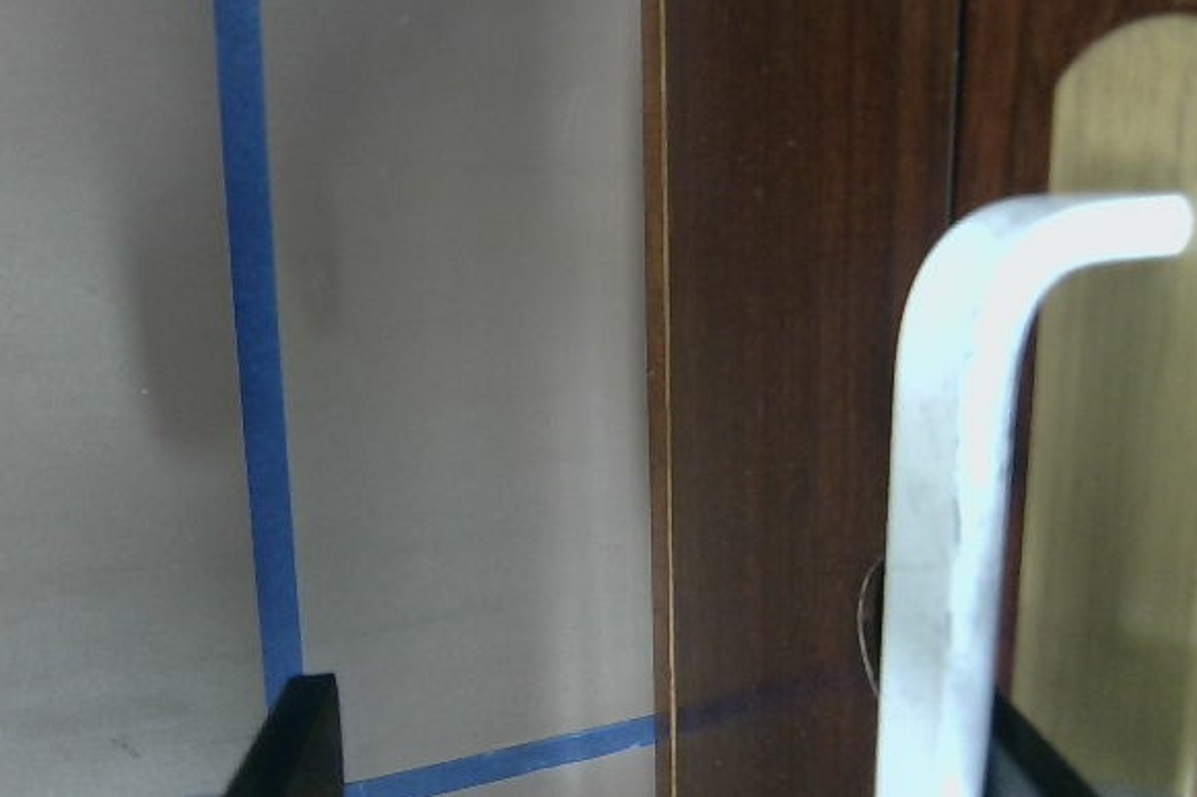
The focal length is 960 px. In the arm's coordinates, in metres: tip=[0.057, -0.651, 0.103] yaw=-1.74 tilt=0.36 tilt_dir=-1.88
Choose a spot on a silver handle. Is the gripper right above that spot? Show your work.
Silver handle: at (956, 511)
Going straight down, the gripper lands at: (461, 504)
Gap right in the image ~ 0.021 m
Gap up in the image ~ 0.044 m
Image right, in the arm's axes = (cos(yaw), sin(yaw)) = (cos(-1.74), sin(-1.74)) = (-0.168, -0.986)
Image up, in the arm's axes = (-sin(yaw), cos(yaw)) = (0.986, -0.168)
Move = gap right * image right + gap up * image up = 0.021 * (-0.168, -0.986) + 0.044 * (0.986, -0.168) = (0.040, -0.028) m
Target = tip + move = (0.057, -0.651) + (0.040, -0.028) = (0.097, -0.679) m
Distance to move = sqrt(0.040**2 + (-0.028)**2) = 0.049 m
Lined up (within 0.02 m)? 0.049 >= 0.02, so no
